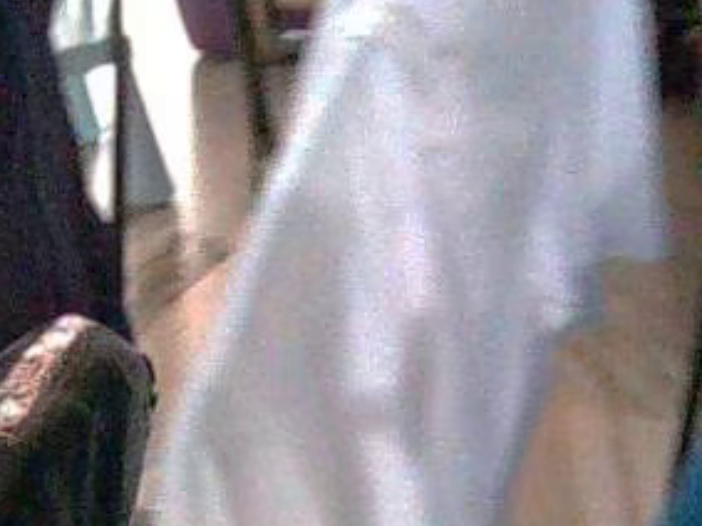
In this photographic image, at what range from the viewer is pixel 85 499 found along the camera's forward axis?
0.268 feet

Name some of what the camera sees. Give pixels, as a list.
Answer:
- white garment (410, 328)

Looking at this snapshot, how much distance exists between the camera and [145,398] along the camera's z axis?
97mm

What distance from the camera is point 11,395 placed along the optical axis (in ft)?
0.253

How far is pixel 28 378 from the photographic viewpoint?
0.080 metres

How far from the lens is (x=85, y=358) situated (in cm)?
8.5

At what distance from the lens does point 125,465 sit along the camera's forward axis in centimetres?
9.3
